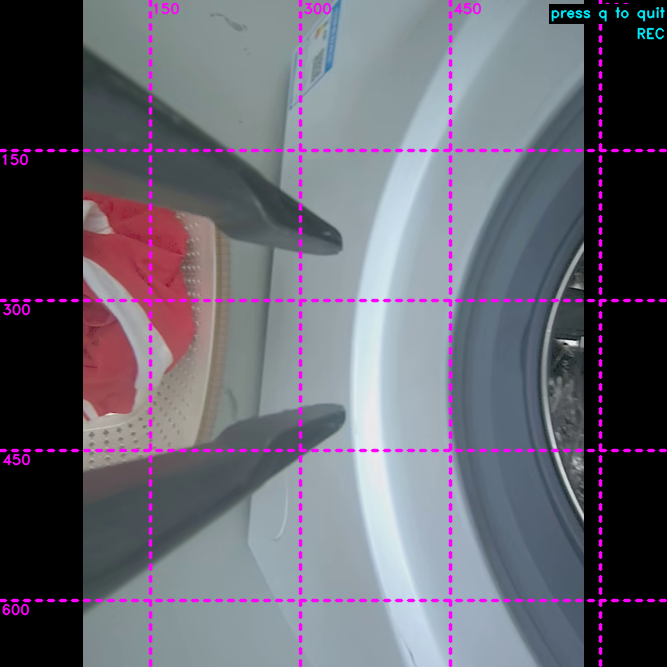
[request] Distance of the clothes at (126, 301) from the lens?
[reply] roughly 30.0 cm
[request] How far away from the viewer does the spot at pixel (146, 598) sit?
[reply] roughly 48.1 cm
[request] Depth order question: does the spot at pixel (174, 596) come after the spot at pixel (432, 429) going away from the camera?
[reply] yep
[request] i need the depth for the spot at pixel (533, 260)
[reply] roughly 23.8 cm
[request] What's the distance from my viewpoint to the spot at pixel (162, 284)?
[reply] roughly 34.7 cm
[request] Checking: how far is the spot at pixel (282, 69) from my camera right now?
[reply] roughly 48.5 cm
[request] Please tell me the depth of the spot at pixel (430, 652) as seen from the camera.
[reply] roughly 22.6 cm
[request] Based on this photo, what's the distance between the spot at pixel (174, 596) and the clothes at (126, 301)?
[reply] roughly 42.3 cm
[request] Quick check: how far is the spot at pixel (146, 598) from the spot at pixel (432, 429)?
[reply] roughly 46.8 cm
